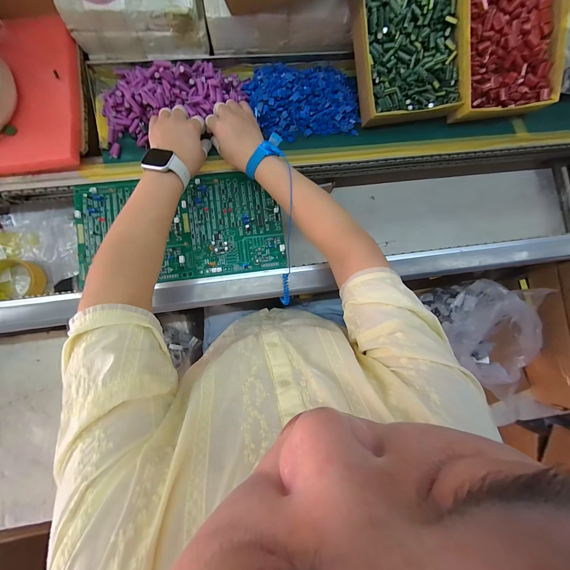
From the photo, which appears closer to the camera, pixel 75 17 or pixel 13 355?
pixel 75 17

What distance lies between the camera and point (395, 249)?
1.892 ft

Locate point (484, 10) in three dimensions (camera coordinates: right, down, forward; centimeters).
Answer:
(33.3, -45.8, 40.1)

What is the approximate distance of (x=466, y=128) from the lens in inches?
18.76

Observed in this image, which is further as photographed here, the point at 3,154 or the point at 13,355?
the point at 13,355

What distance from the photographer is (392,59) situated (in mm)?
419

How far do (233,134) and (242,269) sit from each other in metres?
0.213

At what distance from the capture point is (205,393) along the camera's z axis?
10.31 inches

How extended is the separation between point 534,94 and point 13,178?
0.934m

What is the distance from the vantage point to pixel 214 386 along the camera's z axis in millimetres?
274

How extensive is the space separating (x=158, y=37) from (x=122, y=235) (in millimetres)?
402

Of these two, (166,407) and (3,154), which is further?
(3,154)

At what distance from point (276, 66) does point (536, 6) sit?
1.518ft

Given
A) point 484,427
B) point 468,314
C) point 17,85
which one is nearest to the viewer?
point 484,427

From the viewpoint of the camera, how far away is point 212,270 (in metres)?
0.430

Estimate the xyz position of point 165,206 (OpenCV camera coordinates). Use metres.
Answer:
(-0.167, -0.109, 0.336)

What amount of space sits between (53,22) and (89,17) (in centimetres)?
5.9

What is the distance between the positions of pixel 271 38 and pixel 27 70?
41.1cm

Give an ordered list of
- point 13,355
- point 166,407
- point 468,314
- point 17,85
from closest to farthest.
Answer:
point 166,407, point 17,85, point 468,314, point 13,355

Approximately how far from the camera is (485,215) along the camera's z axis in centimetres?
60.3

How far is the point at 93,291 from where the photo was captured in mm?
279

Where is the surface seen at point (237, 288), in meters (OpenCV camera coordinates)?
(-0.083, 0.006, 0.422)

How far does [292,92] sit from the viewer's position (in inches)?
16.89
